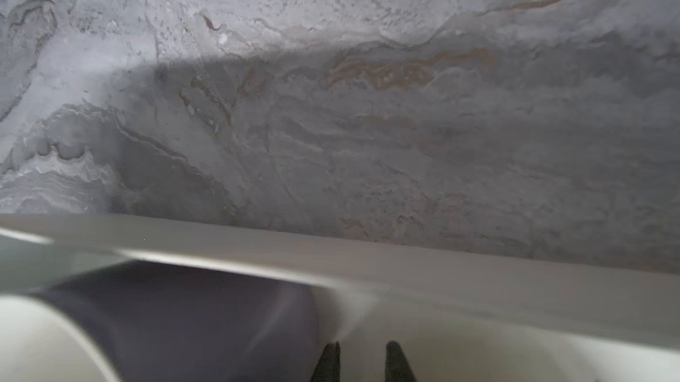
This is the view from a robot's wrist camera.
Find the gripper displacement, left-right and up-down in the camera view, that aligns it with the mug near (211, 332).
4.2 cm left, 1.7 cm up.

distance camera the mug near (211, 332)
8.3 cm.

